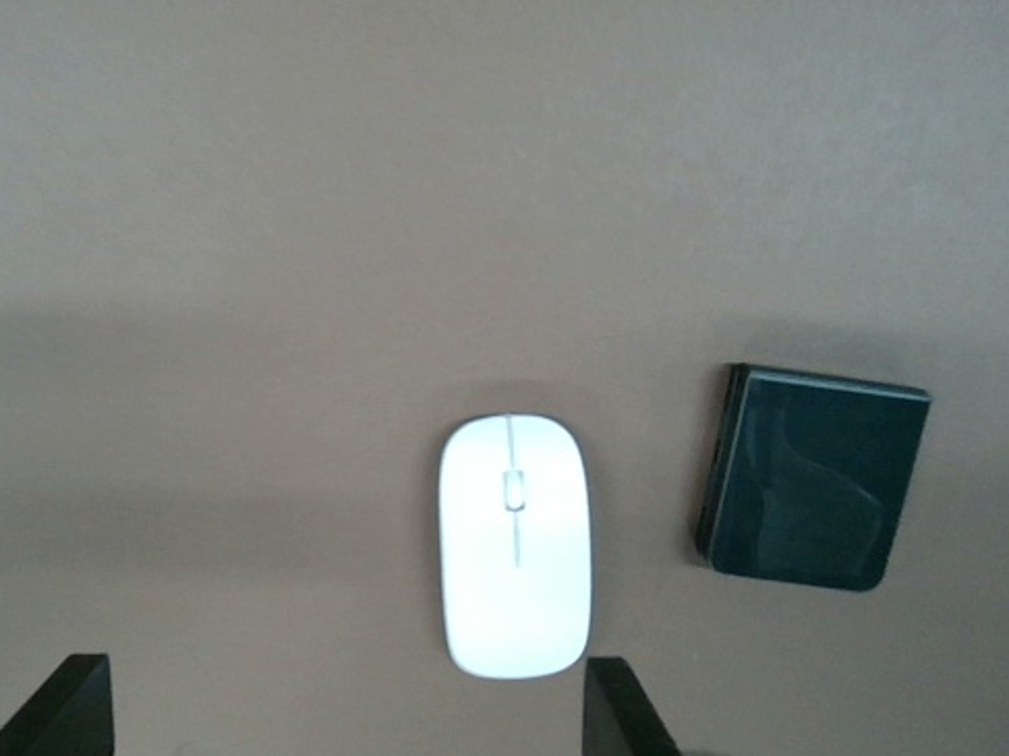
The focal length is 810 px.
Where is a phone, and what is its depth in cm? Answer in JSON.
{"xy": [811, 477], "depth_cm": 31.6}
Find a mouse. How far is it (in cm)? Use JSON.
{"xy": [514, 547], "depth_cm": 31.3}
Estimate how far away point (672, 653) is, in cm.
34.4
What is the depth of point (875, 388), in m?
0.31
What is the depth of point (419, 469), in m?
0.33
